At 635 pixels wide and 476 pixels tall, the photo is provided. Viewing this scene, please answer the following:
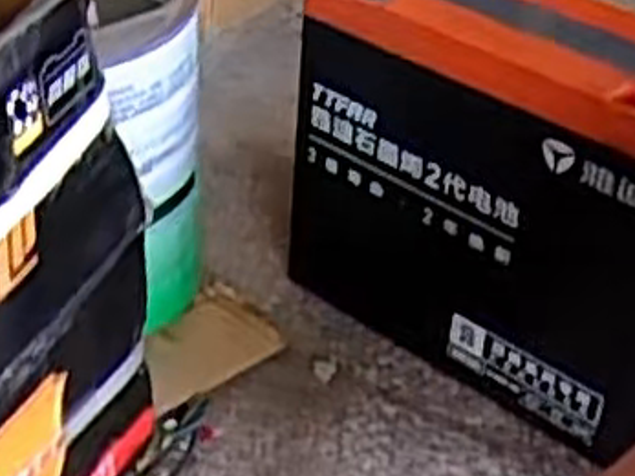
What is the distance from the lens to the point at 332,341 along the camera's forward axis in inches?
23.20

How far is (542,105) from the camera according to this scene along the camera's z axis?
0.466 metres

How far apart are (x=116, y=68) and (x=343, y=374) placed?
0.191m

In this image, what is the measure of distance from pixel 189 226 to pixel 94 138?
7.15 inches

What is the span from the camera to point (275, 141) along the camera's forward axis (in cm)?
72.0

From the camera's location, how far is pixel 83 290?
1.341ft

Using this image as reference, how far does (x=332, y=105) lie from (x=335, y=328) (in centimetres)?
11.7

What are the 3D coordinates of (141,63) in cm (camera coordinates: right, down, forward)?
(-6.9, -6.9, 46.7)

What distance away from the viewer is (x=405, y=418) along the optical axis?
21.84 inches

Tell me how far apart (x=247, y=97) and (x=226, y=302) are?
205 mm

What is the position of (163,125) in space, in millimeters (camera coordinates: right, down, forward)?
(-66, -48, 511)

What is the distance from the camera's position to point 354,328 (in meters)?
0.597

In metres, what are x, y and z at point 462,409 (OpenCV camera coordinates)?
(0.064, 0.076, 0.561)

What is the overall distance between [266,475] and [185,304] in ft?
0.322

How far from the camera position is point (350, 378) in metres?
0.569

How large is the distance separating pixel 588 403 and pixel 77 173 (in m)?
0.251

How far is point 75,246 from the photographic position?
0.397m

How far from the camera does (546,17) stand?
1.634 feet
